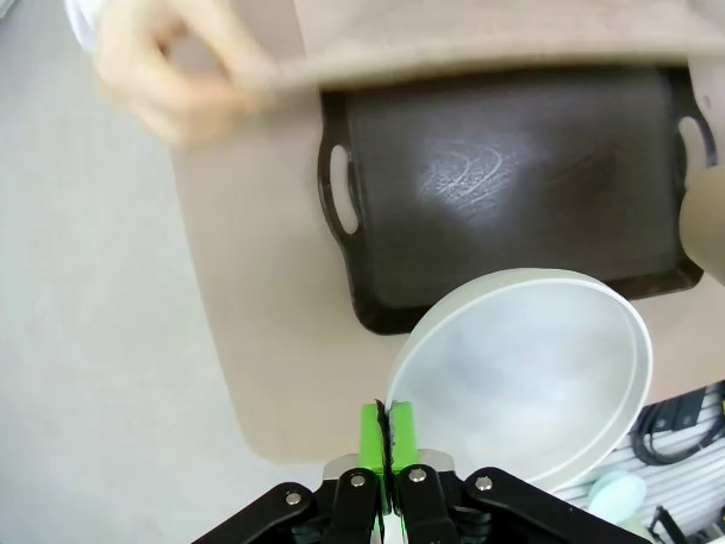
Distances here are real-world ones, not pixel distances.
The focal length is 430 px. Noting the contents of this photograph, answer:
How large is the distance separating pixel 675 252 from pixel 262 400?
20.45 inches

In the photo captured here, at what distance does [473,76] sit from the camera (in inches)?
15.12

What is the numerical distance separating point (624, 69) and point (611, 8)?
0.076 metres

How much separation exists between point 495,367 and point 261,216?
29.6cm

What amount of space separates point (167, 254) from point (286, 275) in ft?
3.107

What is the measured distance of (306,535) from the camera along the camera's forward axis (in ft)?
0.289

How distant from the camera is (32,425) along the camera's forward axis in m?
1.336

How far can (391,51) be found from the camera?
37.2cm

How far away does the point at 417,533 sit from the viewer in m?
0.081

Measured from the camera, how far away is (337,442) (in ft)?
1.535

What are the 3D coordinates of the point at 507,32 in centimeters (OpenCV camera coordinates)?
(14.4, -23.7, 36.7)

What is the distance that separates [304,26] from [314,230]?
0.658 feet

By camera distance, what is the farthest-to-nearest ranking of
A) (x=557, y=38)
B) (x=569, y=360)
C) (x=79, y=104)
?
(x=79, y=104) > (x=557, y=38) > (x=569, y=360)

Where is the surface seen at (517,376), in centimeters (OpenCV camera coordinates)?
(6.6, 4.4, 17.2)

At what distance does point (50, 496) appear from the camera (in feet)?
4.702

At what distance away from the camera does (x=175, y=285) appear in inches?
48.57

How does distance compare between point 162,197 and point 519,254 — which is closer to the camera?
point 519,254

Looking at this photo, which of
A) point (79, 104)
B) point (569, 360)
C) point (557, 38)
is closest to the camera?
point (569, 360)

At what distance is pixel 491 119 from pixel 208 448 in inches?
55.48

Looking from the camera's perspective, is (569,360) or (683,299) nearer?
(569,360)

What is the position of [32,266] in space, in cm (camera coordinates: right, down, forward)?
(-114.4, -2.3, 119.3)

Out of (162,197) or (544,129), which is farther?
(162,197)

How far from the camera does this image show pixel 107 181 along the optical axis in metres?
1.148
